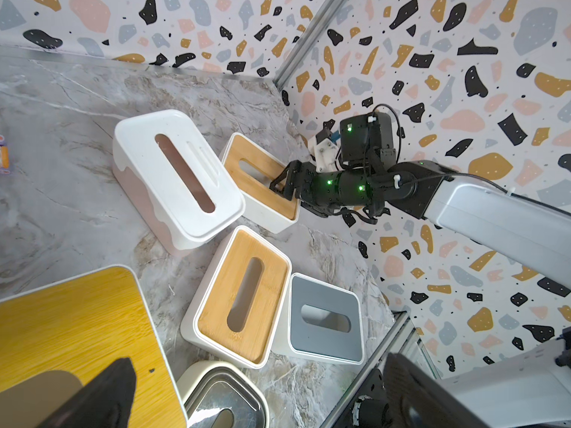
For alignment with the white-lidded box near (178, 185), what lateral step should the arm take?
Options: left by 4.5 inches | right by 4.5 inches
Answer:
left by 4.5 inches
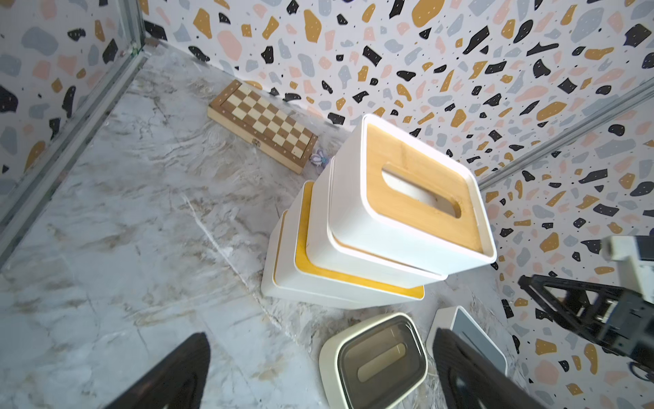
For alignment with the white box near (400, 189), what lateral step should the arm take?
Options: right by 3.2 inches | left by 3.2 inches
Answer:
right by 3.2 inches
